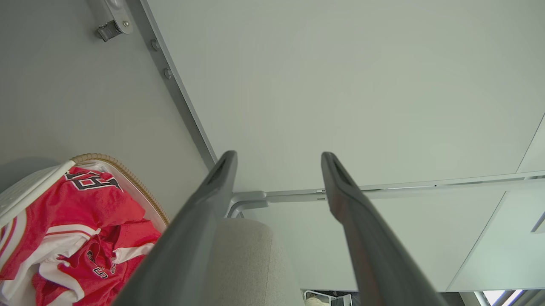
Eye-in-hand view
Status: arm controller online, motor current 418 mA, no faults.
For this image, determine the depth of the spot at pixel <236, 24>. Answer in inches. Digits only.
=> 23
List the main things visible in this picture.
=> Gripper fingers, clothing in a basket, pale panels, metal rails
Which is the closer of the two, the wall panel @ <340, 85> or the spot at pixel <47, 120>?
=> spot at pixel <47, 120>
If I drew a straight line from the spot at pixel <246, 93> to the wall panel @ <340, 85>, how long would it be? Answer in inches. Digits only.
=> 12
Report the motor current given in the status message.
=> 418 mA
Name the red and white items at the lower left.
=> Clothing, possibly sports jerseys
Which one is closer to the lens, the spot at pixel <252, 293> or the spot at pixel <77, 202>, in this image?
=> spot at pixel <77, 202>
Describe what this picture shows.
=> Two dark gripper fingers point toward large pale panels with metal edging, with a basket of red and white clothing at the lower left.
